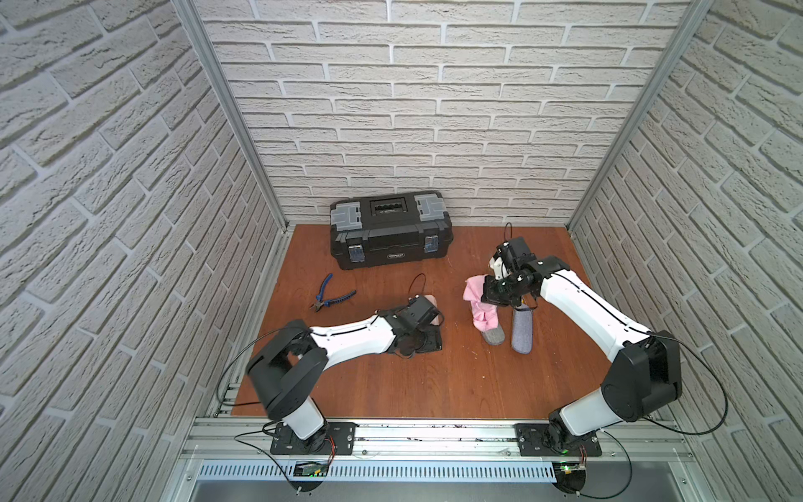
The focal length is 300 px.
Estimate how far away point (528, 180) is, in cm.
111.8
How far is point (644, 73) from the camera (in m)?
0.830
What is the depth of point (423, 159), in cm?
104.8
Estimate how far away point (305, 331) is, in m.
0.481
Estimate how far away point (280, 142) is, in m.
1.000
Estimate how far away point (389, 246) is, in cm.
100.3
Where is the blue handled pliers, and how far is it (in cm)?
(319, 303), 98.6 cm
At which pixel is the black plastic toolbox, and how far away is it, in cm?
(388, 229), 97.4 cm
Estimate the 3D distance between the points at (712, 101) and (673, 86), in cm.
14.8
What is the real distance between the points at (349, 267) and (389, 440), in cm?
55.2
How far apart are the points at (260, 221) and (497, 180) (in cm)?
88.0
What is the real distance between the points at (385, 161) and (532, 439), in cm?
92.4
